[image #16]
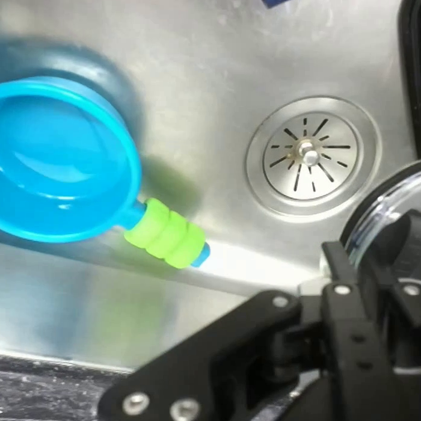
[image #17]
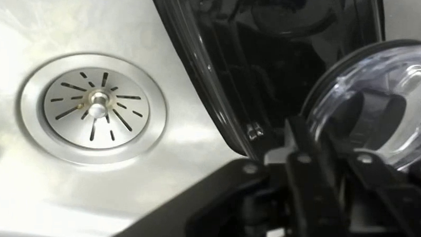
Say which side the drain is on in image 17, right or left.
Left.
